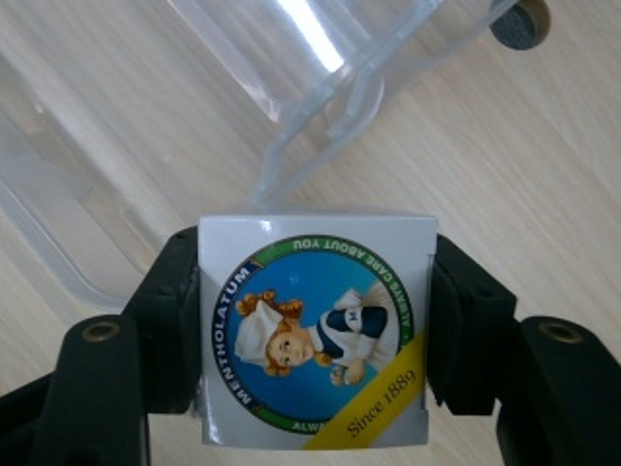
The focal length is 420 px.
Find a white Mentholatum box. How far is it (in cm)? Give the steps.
Location: (317, 276)
Edge pixels: (202, 331), (424, 331)
Span in the image = 424 - 202 = 222 px
True span: about 4.4 cm
Distance from the camera = focal length * true span / span in the image = 420 * 4.4 / 222 = 8.3 cm
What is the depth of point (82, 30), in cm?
30.4
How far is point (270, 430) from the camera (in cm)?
8.4
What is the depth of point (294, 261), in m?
0.082
